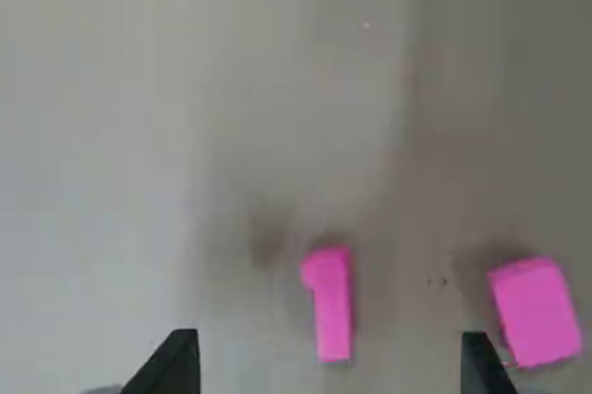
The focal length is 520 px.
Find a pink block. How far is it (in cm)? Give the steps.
Location: (528, 289)
Edges: (520, 260), (551, 361)
Span in the image = sqrt((551 - 520)^2 + (361 - 260)^2) = 106 px
Real span ≈ 3.5 cm
Distance = focal length * real span / span in the image = 520 * 3.5 / 106 = 17.2 cm
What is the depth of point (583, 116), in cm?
17.5
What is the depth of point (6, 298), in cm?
19.6
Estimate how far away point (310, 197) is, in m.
0.184
